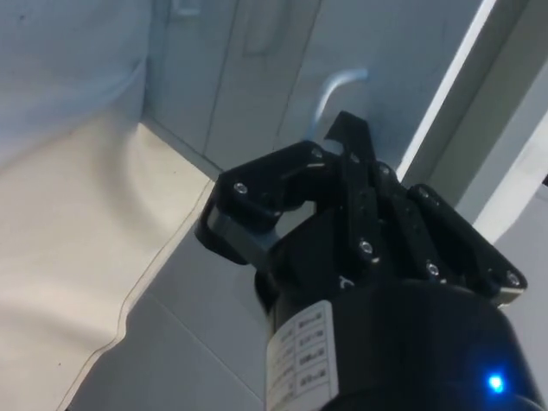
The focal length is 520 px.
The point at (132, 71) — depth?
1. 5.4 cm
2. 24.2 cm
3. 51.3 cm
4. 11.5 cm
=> 3.
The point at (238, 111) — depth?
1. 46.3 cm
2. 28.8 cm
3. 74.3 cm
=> 1.
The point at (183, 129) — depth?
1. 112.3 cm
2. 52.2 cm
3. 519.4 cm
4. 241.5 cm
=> 2.
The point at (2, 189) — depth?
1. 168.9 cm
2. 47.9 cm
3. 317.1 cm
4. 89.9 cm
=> 2.
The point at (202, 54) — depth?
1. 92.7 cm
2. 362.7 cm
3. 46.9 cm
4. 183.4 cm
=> 3.
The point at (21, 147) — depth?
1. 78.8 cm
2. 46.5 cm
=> 2.
